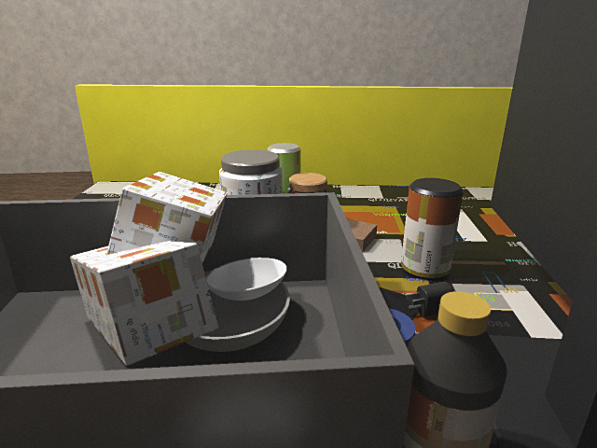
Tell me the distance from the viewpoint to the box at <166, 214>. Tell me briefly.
About 377 millimeters from the camera.
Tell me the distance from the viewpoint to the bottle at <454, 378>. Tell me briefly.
The bottle at <454, 378> sits about 269 millimeters away.
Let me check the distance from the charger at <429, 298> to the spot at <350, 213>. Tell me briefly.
About 325 millimeters.
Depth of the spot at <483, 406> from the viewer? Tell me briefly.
Looks like 272 millimeters.
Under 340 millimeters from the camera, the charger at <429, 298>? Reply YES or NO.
NO
